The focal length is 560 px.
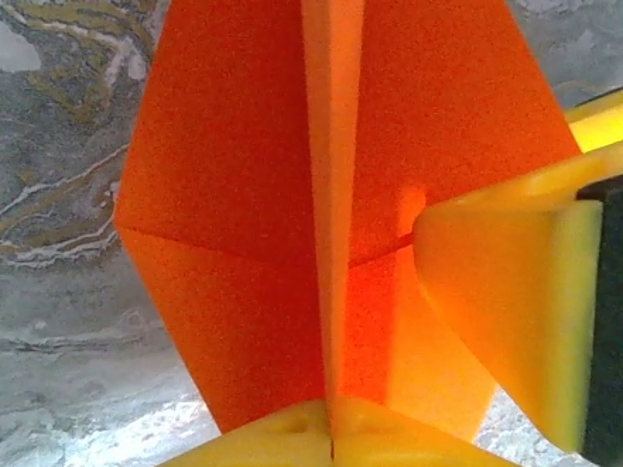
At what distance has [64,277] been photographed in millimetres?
106

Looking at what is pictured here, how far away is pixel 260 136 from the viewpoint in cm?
10.1

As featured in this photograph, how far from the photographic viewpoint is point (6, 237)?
4.00 inches

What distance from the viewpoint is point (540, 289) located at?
69 millimetres

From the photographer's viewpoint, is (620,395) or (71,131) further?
(71,131)

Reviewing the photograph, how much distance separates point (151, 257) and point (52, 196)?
2.1cm

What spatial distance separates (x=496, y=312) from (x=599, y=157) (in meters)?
0.026

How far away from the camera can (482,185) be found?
10.4 cm

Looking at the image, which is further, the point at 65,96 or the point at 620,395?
the point at 65,96

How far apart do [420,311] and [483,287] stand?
0.029 m

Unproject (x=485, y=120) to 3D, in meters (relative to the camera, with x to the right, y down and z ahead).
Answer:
(0.032, -0.021, 0.102)

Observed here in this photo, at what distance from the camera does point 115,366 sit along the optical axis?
113mm

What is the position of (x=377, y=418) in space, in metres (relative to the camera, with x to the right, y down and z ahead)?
(0.010, 0.027, 0.081)

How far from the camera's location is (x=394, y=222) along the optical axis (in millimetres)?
105

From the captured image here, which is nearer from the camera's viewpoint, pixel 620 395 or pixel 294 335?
pixel 620 395

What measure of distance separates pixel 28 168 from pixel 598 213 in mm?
93

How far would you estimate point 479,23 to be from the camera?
99mm

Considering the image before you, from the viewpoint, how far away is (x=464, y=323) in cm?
8.9

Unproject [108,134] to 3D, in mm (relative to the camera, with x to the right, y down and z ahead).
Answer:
(-38, -19, 104)

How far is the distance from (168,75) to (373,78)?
0.037 metres

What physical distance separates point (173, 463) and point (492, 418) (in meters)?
0.108
